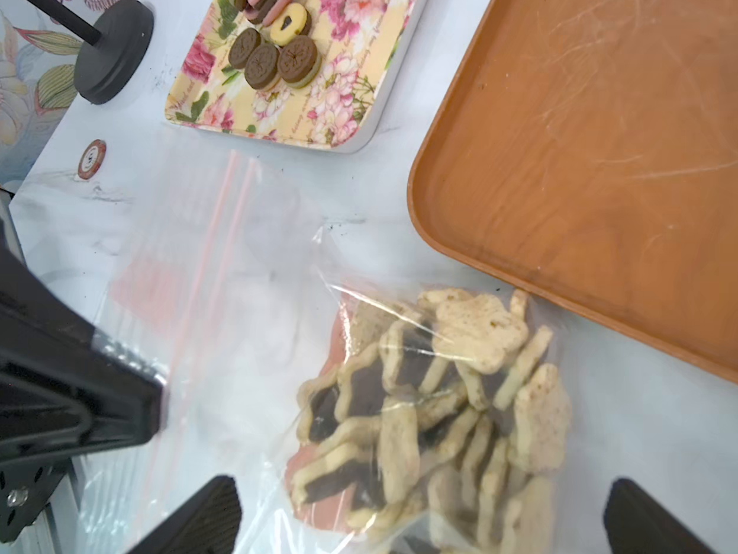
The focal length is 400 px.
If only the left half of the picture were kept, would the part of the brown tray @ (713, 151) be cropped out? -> yes
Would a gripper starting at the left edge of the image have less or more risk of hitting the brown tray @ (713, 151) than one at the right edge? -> less
